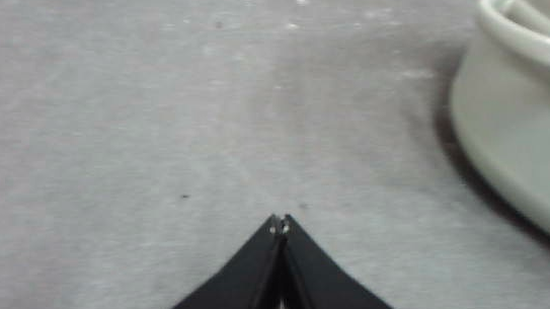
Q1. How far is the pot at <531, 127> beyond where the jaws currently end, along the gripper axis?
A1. 114 mm

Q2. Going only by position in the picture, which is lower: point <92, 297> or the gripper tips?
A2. point <92, 297>

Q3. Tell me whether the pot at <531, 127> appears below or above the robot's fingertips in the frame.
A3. above

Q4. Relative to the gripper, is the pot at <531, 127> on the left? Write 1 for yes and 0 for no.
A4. 0

